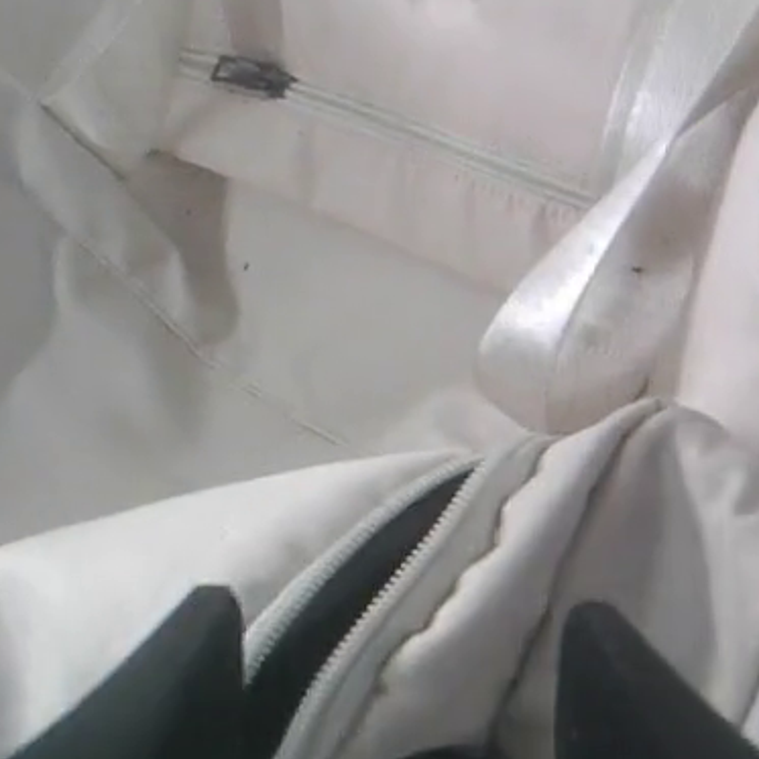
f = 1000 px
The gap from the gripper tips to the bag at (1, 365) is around 30.2 centimeters.
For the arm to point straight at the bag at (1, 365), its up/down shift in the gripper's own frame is 4.7 centimeters down.
